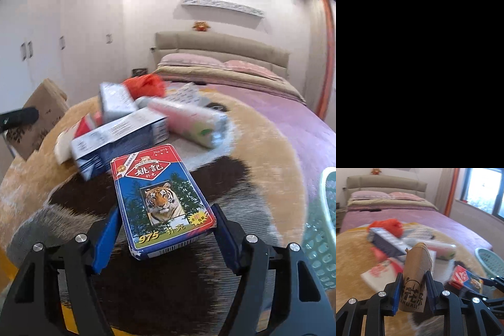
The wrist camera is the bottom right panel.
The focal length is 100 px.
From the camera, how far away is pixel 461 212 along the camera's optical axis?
214.2 centimetres

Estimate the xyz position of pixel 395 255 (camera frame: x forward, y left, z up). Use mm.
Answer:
(234, 57, -9)

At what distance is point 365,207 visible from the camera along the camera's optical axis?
119.7 cm

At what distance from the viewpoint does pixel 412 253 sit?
12.8cm

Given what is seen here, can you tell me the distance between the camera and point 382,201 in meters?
1.33

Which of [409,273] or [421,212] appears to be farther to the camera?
[421,212]

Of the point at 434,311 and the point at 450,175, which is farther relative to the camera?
the point at 450,175

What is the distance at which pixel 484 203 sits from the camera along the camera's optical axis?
168.6 centimetres

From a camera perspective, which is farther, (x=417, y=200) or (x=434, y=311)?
(x=417, y=200)

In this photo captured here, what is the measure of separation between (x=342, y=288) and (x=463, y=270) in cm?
28.5

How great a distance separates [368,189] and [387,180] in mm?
433

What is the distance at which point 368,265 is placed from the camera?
0.23m

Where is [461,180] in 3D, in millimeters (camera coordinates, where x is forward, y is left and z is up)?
(1858, -1049, 1764)

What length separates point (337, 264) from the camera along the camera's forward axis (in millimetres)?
197

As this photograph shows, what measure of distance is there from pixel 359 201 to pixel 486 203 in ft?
7.93

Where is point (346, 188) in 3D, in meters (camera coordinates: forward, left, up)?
(1.295, 1.462, 1.281)

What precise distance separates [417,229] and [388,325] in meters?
0.30

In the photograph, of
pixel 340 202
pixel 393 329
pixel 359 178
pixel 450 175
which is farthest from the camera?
pixel 450 175

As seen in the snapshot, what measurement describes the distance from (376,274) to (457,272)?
17.6cm

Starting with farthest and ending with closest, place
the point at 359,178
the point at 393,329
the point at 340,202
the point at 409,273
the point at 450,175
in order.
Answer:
1. the point at 450,175
2. the point at 340,202
3. the point at 359,178
4. the point at 393,329
5. the point at 409,273

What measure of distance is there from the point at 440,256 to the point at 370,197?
60.79 inches

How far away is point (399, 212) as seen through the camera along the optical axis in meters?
1.35

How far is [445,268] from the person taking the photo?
0.951 feet
